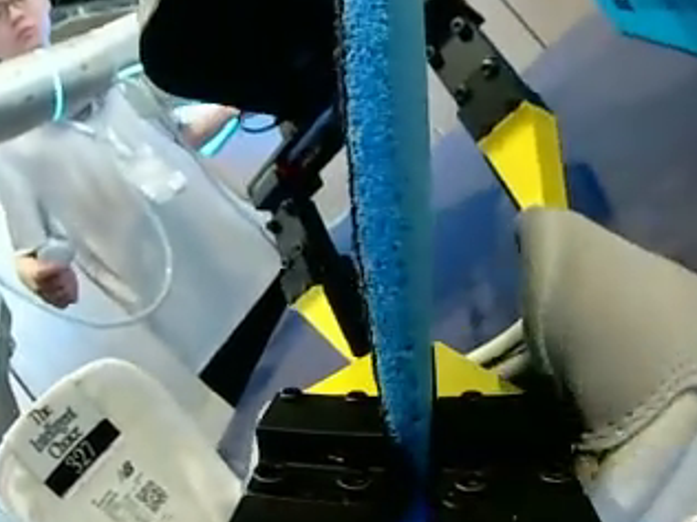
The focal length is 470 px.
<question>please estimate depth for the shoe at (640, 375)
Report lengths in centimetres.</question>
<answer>6.9</answer>
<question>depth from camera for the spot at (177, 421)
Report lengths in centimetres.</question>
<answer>14.8</answer>
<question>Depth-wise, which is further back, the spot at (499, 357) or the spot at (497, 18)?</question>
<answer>spot at (497, 18)</answer>
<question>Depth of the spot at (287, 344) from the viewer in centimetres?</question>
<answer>61.4</answer>
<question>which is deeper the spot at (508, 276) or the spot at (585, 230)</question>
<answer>spot at (508, 276)</answer>
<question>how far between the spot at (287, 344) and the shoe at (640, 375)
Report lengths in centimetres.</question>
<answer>56.8</answer>
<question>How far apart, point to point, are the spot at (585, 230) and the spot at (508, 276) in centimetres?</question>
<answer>24.2</answer>
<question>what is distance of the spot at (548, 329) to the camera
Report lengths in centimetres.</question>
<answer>8.0</answer>
